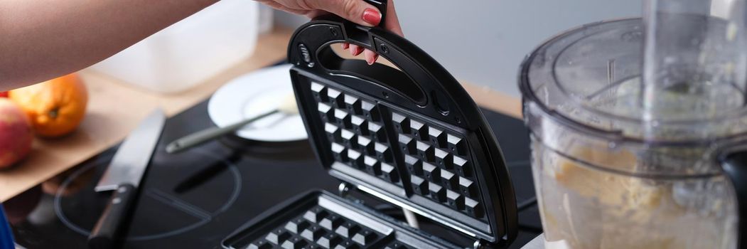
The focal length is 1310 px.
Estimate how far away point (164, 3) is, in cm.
121.6
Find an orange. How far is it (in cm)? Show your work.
Position in the image: (53, 104)
Edges: (11, 99), (87, 102)
Apparent span = √((87 − 11)² + (102 − 99)²) = 76 px
Actual span ≈ 8.5 cm
Depth = focal length × actual span ÷ apparent span = 1310 × 8.5 ÷ 76 = 146.5 cm
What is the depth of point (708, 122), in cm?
90.4
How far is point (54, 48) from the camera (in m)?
1.216
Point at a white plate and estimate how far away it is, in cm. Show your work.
Position in the image: (256, 104)
Edges: (214, 93), (303, 121)
Apparent span = √((303 − 214)² + (121 − 93)²) = 93 px
Actual span ≈ 10.6 cm
Depth = focal length × actual span ÷ apparent span = 1310 × 10.6 ÷ 93 = 149.3 cm
